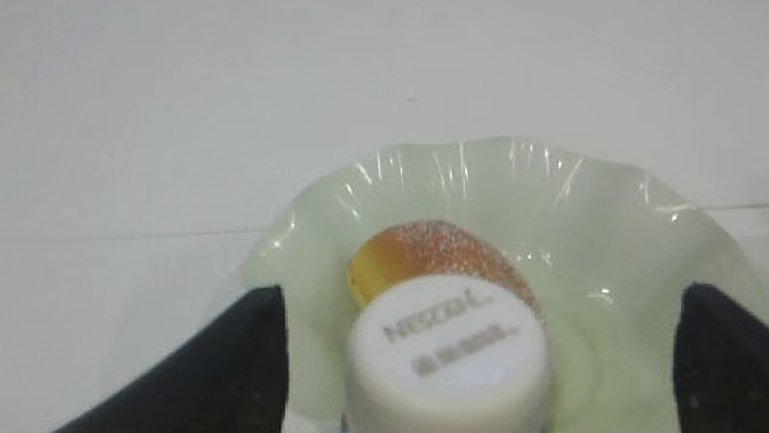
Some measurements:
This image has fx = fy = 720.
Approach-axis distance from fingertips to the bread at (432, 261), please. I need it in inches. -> Roughly 6.0in ahead of the tips.
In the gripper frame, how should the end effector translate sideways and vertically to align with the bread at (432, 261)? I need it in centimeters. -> You'd move 1.8cm to the left and 7.3cm down.
